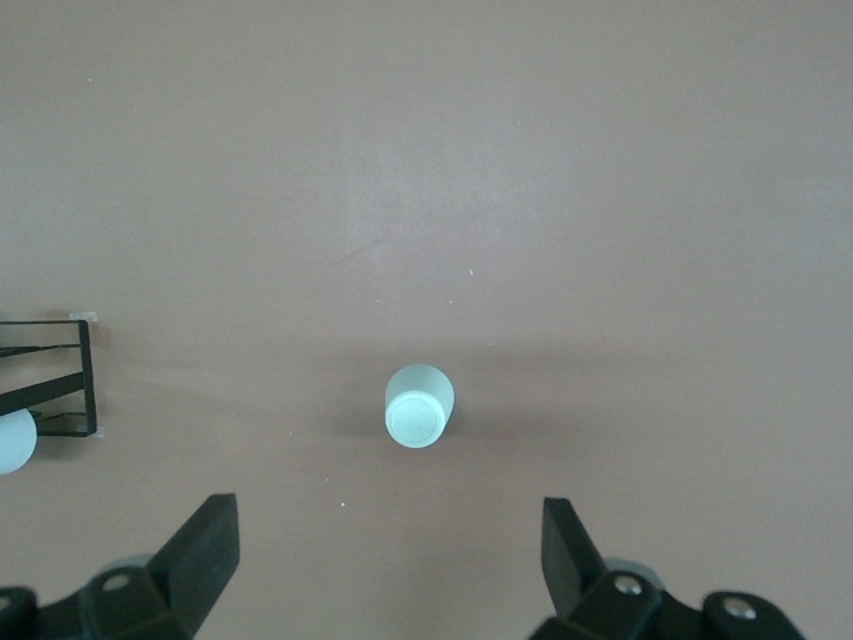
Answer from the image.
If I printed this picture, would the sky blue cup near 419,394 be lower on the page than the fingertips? No.
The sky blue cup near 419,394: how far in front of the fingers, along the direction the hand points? 31.6 centimeters forward.
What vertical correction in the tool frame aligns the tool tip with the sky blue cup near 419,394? 4.4 centimeters down.
